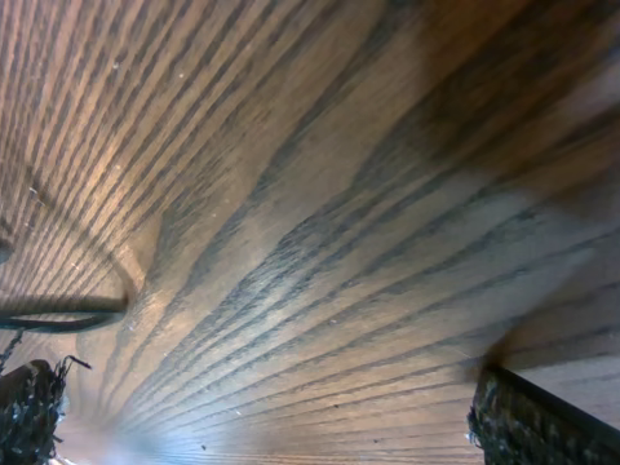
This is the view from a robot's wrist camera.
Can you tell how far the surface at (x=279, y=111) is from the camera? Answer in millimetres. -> 67 mm or so.
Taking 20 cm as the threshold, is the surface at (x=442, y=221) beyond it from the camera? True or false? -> False.
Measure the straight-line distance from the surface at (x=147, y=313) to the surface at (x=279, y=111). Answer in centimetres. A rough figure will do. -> It's about 10 cm.
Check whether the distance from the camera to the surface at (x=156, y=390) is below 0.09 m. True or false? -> False.
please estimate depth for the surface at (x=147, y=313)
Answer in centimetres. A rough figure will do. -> Somewhere near 14 cm.
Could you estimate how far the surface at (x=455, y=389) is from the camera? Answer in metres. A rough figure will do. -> Estimated at 0.11 m.
